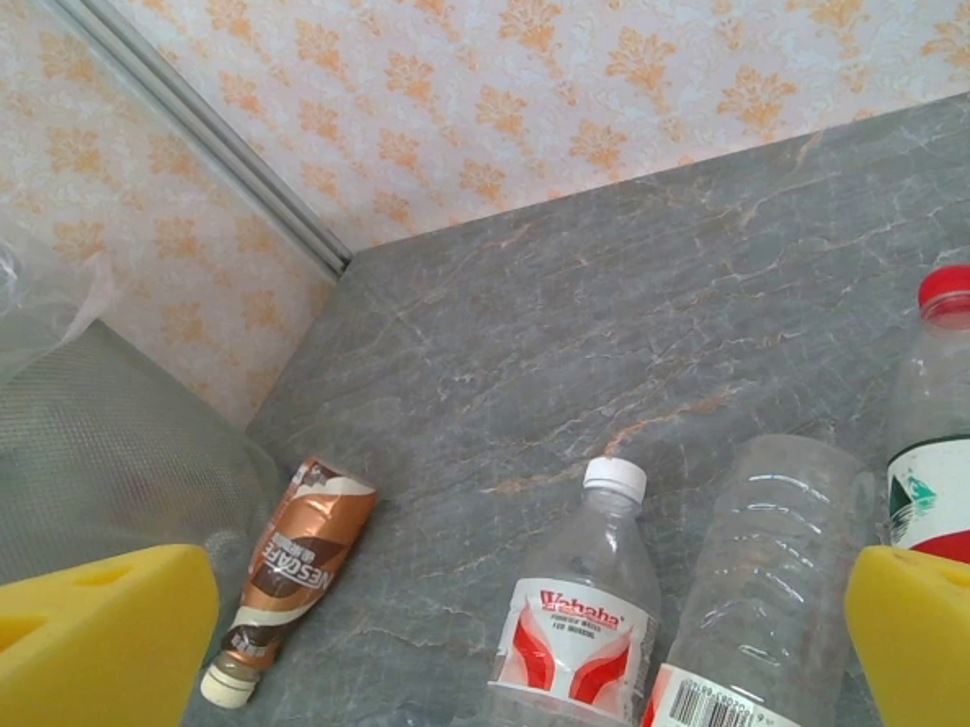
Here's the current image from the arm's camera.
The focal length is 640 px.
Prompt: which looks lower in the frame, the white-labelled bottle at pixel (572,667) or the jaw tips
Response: the white-labelled bottle at pixel (572,667)

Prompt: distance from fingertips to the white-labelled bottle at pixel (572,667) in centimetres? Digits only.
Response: 19.5

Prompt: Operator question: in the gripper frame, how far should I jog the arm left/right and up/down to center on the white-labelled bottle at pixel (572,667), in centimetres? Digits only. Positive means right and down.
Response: (1.7, 16.3)

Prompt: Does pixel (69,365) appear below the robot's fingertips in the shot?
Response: no

